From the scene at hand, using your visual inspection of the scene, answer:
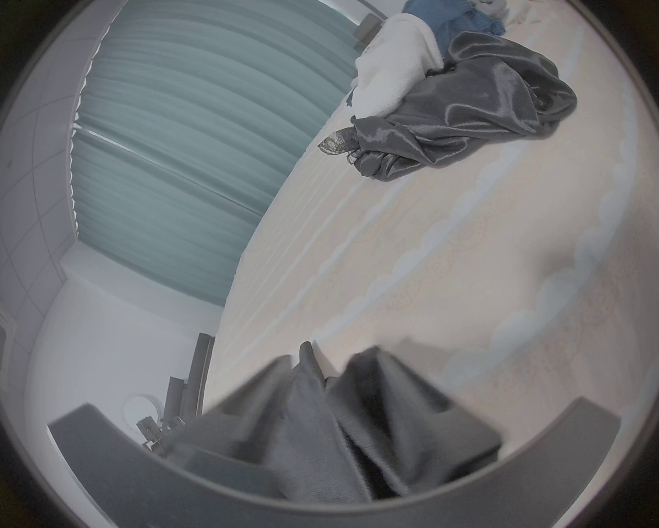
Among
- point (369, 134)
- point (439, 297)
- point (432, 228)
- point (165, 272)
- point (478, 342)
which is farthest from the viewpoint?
point (165, 272)

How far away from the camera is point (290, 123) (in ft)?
3.52

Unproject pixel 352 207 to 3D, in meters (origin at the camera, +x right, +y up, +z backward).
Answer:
(0.030, 0.072, -0.218)

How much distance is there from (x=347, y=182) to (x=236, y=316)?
57.4 centimetres

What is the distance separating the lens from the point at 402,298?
11.5cm

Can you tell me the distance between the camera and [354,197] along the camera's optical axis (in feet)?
0.73

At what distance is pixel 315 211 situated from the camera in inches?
12.53

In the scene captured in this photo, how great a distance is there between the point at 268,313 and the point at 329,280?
180 millimetres

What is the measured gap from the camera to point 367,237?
0.560 ft

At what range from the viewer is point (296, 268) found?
11.30 inches

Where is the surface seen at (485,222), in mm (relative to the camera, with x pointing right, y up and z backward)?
(93, 25, -84)

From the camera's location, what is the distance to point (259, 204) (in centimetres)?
146.2

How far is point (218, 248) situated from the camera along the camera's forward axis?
66.02 inches

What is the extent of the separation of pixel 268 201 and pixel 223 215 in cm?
46.0

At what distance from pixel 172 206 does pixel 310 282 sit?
185.2cm

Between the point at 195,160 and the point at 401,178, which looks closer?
the point at 401,178

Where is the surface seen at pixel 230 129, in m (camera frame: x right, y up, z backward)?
(-0.727, 0.997, -1.010)

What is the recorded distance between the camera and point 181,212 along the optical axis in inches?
52.59

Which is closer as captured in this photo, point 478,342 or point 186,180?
point 478,342

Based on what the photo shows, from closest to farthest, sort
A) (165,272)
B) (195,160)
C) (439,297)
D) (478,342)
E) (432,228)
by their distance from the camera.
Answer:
(478,342) → (439,297) → (432,228) → (195,160) → (165,272)

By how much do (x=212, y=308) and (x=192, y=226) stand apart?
4.219ft

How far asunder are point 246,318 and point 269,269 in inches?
6.11

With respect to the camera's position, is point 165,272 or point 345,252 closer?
point 345,252
